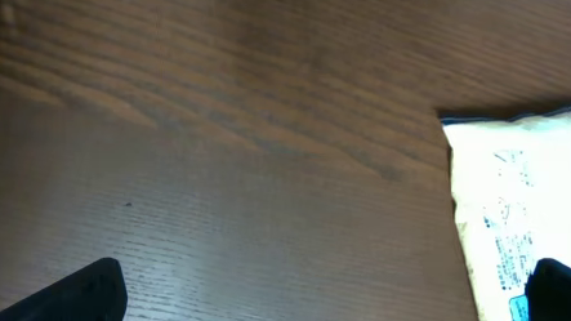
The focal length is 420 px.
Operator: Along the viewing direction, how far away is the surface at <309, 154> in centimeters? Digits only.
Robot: 30.4
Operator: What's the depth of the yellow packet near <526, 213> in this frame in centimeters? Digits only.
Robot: 28.7
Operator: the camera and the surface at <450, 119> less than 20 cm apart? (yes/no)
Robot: No
